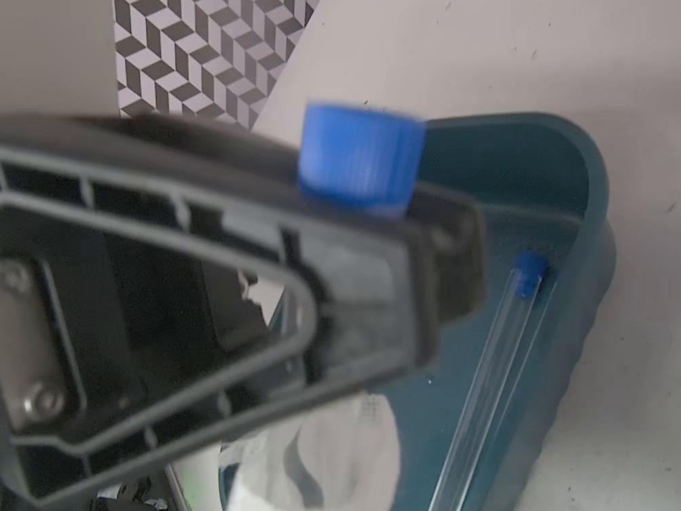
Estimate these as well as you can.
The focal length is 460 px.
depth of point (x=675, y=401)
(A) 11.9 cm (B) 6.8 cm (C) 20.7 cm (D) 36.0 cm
(C)
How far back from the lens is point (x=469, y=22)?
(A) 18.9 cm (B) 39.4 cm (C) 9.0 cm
(B)
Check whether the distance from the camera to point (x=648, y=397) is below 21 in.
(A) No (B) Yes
(B)
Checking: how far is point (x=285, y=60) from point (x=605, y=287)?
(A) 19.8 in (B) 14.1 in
(A)
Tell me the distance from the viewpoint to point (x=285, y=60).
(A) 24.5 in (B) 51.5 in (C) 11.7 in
(A)
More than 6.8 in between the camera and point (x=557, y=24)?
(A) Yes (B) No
(A)
